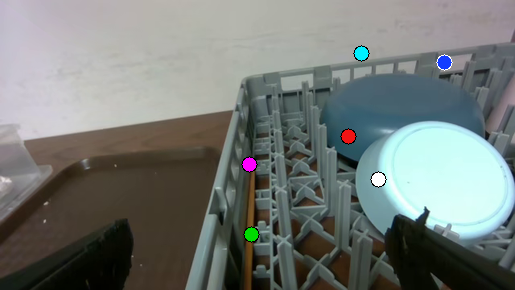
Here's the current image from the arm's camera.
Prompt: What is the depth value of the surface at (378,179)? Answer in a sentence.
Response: The photo places the surface at (378,179) at a depth of 22.1 centimeters.

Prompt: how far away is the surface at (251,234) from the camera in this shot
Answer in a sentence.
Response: In camera coordinates, the surface at (251,234) has a depth of 27.7 centimeters.

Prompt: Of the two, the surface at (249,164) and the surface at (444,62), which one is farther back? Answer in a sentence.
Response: As for the surface at (249,164) and the surface at (444,62), the farther away is the surface at (444,62).

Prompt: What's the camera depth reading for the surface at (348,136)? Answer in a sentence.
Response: The distance from the camera to the surface at (348,136) is 30.8 centimeters.

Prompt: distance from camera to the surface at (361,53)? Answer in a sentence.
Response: The surface at (361,53) appears at a camera distance of 55.3 centimeters.

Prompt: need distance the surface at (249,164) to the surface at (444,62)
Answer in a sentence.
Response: Going straight from the surface at (249,164) to the surface at (444,62) covers 39.3 centimeters.

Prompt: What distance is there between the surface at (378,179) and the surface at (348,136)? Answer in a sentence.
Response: The surface at (348,136) lies at a distance from the surface at (378,179) of about 9.5 centimeters.

